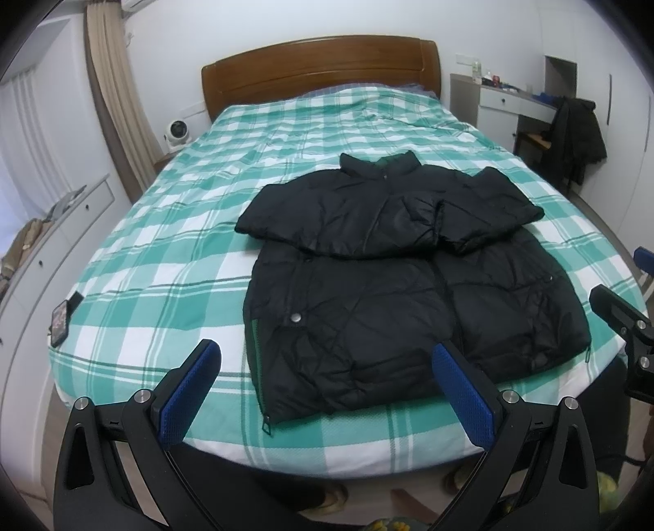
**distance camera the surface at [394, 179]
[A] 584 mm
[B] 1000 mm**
[A]

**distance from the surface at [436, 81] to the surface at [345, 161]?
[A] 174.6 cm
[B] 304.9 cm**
[A]

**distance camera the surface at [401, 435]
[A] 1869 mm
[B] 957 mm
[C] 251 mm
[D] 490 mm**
[C]

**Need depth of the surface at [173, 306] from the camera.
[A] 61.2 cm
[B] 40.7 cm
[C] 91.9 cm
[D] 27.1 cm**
[B]

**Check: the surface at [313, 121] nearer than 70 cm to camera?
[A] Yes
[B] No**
[B]

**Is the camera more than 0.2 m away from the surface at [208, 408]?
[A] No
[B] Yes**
[B]

